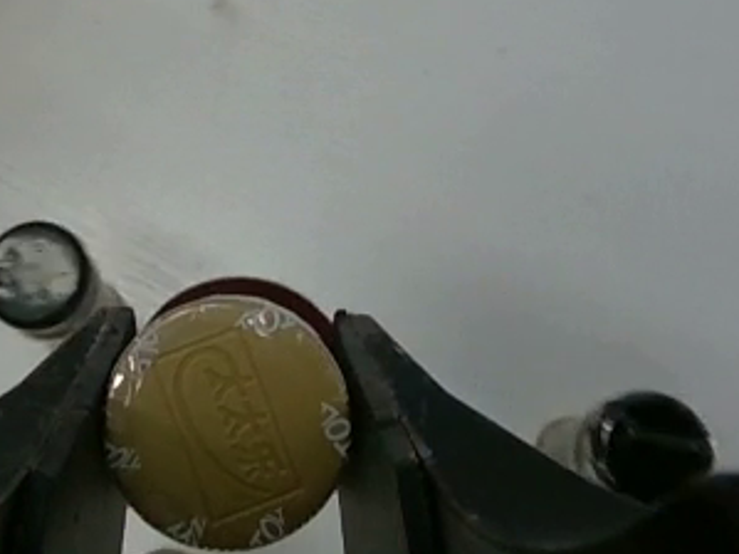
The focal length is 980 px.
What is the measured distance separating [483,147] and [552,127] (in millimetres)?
35

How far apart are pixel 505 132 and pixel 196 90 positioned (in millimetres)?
152

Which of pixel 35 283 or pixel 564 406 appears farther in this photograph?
pixel 564 406

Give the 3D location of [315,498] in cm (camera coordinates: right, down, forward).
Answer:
(-0.6, 2.4, 10.9)

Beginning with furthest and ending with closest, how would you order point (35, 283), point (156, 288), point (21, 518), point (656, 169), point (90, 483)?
1. point (656, 169)
2. point (156, 288)
3. point (35, 283)
4. point (90, 483)
5. point (21, 518)

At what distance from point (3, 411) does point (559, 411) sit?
1.237 feet

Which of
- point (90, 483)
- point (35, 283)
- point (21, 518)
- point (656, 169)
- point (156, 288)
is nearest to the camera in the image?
point (21, 518)

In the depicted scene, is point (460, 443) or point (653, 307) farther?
point (653, 307)

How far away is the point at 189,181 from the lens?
1.513 ft

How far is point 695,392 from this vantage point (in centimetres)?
45.9

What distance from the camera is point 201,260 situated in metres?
0.45

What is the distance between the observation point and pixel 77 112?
1.523ft

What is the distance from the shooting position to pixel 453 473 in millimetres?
84

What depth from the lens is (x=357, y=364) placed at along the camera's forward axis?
4.59 inches

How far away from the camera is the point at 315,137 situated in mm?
472

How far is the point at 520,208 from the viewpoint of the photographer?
0.47m

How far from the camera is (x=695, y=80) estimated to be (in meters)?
0.49

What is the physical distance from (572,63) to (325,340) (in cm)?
39.2

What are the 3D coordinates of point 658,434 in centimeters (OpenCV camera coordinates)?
(9.5, 5.2, 34.8)

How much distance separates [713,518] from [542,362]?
42.7 centimetres

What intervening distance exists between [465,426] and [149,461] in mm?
35

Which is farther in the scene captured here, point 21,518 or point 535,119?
point 535,119

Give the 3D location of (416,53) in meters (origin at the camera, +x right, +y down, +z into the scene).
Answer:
(0.023, -0.111, 0.485)
